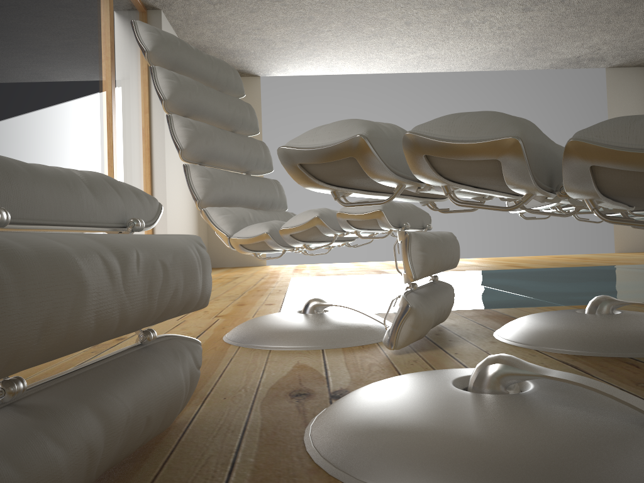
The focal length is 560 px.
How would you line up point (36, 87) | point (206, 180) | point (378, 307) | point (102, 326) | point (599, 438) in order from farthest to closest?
point (36, 87) → point (378, 307) → point (206, 180) → point (599, 438) → point (102, 326)

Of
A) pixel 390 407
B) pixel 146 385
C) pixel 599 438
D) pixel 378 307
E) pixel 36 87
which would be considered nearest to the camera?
pixel 599 438

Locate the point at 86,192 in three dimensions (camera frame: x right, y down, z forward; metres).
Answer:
(-0.30, -0.04, 0.72)

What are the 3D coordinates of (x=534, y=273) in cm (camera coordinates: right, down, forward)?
(154, 35, 404)

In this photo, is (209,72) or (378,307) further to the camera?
(378,307)

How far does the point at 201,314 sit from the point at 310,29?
4.13 m

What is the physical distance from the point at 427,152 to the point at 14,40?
110 inches

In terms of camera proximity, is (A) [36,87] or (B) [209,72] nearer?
(B) [209,72]

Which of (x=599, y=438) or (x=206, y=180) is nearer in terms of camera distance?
(x=599, y=438)

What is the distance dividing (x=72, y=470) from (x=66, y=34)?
3.38 m

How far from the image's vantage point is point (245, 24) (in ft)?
18.1

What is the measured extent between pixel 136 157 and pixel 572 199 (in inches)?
176

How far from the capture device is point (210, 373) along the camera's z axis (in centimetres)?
123

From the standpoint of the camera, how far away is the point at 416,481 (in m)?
0.61

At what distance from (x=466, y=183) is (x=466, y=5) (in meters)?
5.11

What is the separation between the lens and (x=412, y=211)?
165cm

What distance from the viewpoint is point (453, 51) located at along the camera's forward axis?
650 cm

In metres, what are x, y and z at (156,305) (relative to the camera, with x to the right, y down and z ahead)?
(-0.20, 0.10, 0.68)

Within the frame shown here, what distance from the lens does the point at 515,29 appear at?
19.3 ft

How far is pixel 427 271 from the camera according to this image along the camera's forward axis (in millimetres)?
1363

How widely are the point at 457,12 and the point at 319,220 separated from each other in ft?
15.2

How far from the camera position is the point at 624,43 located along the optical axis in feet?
21.2

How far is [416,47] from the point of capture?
6.33 m
